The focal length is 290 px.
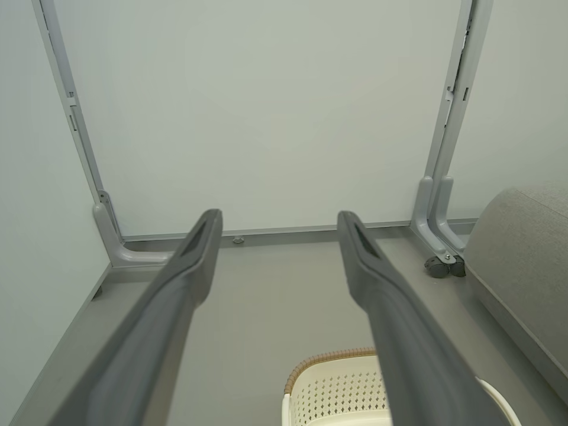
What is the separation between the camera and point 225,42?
0.646 meters

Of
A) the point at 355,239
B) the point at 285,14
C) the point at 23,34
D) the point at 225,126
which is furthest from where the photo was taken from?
the point at 225,126

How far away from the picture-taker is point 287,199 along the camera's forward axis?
0.863 m

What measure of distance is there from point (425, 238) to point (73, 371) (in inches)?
37.22

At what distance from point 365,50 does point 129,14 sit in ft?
1.786

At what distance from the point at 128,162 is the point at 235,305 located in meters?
0.469

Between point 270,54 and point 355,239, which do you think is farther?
point 270,54

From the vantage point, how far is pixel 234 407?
21.06 inches

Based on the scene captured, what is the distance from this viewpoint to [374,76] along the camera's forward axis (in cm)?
72.8

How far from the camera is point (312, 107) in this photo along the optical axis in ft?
2.445

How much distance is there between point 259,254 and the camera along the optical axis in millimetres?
922

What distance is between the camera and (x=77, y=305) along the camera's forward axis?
0.595m

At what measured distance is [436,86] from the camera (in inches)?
29.88

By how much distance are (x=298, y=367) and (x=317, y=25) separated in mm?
703

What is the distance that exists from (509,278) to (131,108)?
2.993 ft

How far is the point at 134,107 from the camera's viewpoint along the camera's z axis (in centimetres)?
68.4

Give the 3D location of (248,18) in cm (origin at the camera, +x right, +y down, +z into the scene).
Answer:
(-8.0, -43.7, 62.9)

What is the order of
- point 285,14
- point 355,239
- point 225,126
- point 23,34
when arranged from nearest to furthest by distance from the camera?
1. point 355,239
2. point 23,34
3. point 285,14
4. point 225,126

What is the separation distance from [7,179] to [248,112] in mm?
504

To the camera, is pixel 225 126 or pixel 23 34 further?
pixel 225 126

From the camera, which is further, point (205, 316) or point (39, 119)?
point (205, 316)

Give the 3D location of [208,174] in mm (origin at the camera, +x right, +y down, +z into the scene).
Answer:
(-209, -106, 794)

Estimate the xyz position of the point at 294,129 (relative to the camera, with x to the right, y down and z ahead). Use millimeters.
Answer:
(27, -221, 766)
